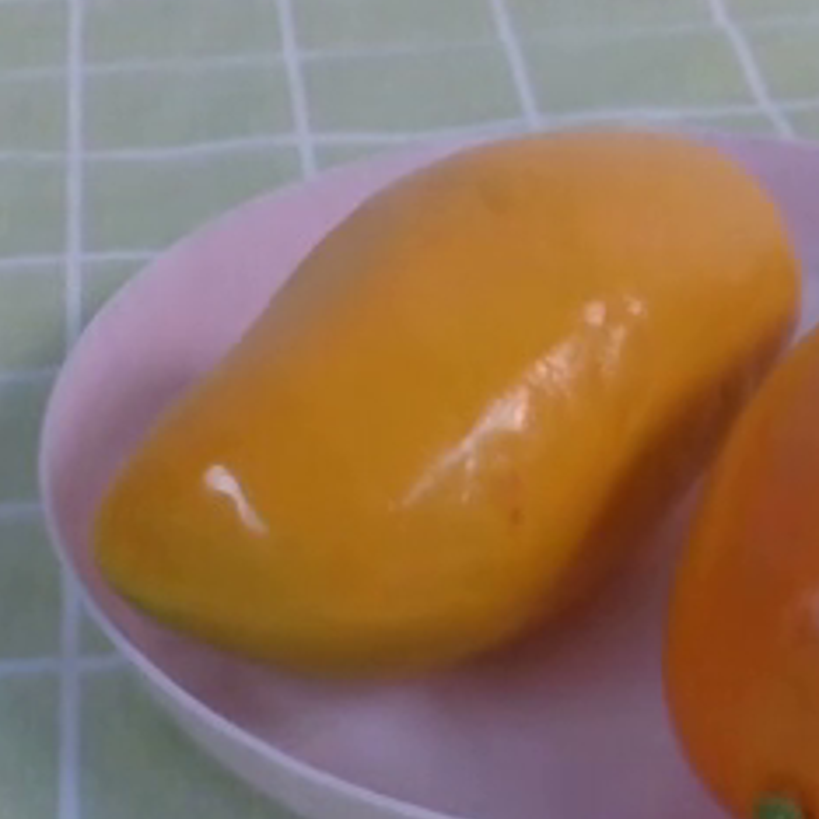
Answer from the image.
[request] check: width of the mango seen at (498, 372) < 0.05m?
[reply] No
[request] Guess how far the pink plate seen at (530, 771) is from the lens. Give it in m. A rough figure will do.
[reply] 0.29m
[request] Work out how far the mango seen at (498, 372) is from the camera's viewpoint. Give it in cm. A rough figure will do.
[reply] 28cm
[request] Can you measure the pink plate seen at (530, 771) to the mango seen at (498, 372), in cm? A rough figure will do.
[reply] 5cm
